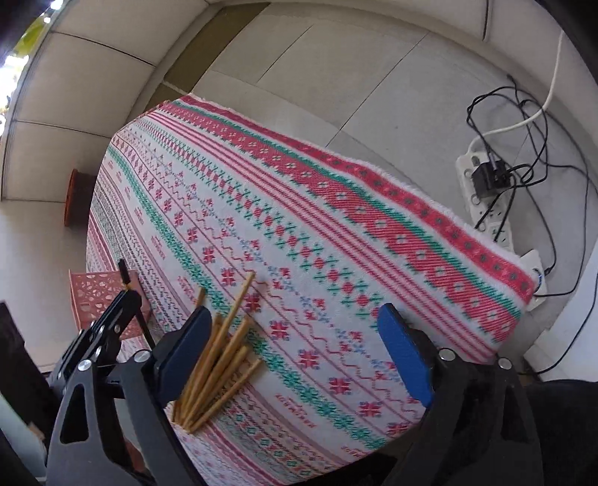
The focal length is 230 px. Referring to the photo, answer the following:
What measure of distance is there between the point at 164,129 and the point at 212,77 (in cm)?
55.5

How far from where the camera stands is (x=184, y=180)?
201 mm

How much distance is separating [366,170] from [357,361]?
0.125m

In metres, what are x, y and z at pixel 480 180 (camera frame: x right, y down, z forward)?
(0.257, -0.093, 0.233)

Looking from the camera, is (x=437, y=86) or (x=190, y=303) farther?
(x=437, y=86)

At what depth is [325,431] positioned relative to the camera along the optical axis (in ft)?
0.447

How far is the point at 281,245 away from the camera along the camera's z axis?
0.149m

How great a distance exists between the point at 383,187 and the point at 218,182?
0.127 meters

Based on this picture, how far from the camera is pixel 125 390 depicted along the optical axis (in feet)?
0.157

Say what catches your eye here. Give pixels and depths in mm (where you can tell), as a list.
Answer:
- pink holder (93,298)
- black chopstick (125,279)
- wooden chopsticks (221,359): 175 mm

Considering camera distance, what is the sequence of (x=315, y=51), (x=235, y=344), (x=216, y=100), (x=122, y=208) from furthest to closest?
1. (x=216, y=100)
2. (x=315, y=51)
3. (x=122, y=208)
4. (x=235, y=344)

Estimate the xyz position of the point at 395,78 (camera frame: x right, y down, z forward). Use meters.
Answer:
(0.200, -0.335, 0.335)

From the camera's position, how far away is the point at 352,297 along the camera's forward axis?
0.419 feet

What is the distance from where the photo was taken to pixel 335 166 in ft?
0.501

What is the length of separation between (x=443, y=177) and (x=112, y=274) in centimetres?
51.1

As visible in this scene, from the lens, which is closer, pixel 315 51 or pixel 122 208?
pixel 122 208

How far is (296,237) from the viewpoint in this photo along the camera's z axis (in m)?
0.144

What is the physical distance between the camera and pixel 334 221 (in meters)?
0.133
